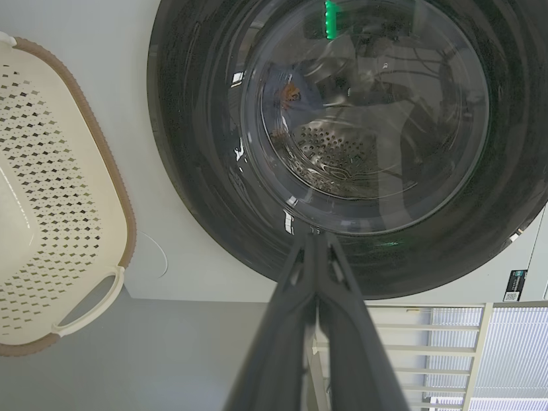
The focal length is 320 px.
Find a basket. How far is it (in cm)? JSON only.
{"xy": [18, 219], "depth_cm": 40.7}
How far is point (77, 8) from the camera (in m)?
0.345
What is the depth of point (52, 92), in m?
0.356
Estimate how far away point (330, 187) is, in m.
0.435
